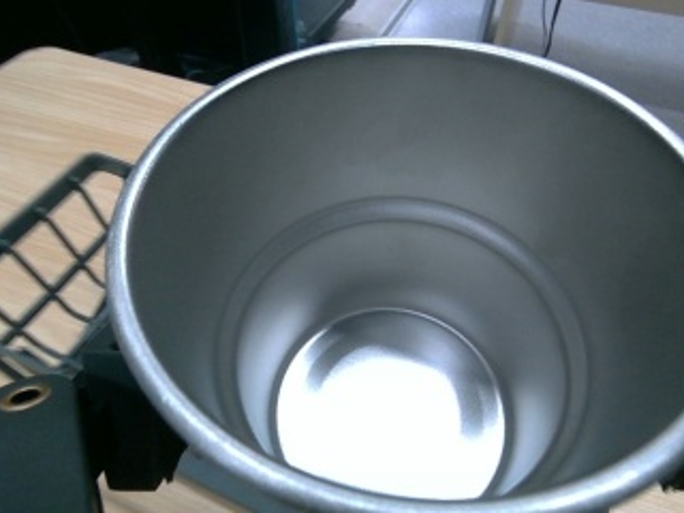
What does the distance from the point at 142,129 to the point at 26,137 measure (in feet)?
0.310

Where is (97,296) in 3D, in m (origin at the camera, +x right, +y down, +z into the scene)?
(-0.151, 0.025, 0.291)

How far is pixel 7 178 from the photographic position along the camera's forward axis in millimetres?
362

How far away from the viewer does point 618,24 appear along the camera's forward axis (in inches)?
66.66

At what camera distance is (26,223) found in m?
0.194

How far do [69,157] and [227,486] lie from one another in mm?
297

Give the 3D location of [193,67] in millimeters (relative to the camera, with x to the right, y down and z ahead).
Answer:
(-446, -570, 1407)

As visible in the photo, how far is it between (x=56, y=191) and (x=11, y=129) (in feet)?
0.862

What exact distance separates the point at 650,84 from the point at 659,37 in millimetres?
327

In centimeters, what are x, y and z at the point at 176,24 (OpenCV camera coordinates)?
(-46.8, -65.6, 132.1)

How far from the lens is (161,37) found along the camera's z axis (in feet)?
4.291

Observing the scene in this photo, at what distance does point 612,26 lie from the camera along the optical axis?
1688mm

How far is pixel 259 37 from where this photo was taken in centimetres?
128.0

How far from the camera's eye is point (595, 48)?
1.596 meters

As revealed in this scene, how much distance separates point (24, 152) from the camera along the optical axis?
0.379 meters

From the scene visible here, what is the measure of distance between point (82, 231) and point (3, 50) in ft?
3.562

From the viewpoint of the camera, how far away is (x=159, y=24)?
1.288 m
